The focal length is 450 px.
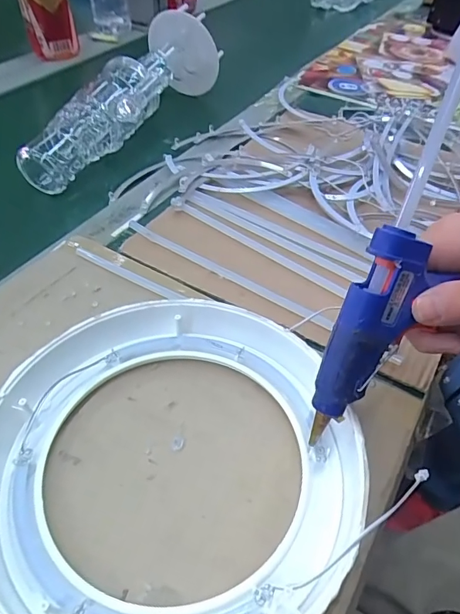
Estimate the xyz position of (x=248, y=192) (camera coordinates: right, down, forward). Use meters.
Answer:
(0.019, -0.117, 0.461)

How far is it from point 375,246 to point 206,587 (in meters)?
0.197

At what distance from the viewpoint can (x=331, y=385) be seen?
0.805ft

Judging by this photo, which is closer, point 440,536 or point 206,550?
point 206,550

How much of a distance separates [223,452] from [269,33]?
1.151 meters

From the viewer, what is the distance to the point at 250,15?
1092 millimetres

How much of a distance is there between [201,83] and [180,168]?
0.738ft

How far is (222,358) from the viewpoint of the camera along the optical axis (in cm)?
31.6

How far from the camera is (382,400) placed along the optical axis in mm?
306

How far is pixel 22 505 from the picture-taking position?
0.246m

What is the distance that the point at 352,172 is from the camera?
481mm

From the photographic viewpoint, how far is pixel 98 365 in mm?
308

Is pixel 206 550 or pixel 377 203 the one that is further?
pixel 377 203

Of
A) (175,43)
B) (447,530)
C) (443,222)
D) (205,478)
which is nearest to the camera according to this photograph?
(443,222)

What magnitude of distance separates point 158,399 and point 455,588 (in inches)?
10.44

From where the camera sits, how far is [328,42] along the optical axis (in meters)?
1.151

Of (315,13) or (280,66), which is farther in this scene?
(280,66)

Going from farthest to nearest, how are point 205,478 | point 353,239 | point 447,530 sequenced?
point 353,239, point 447,530, point 205,478

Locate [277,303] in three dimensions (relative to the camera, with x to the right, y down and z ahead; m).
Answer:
(0.039, -0.002, 0.364)

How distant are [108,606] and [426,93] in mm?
741

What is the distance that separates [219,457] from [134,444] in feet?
0.182

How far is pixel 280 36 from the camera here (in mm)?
1118

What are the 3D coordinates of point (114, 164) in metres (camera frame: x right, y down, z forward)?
(-0.141, -0.174, 0.553)
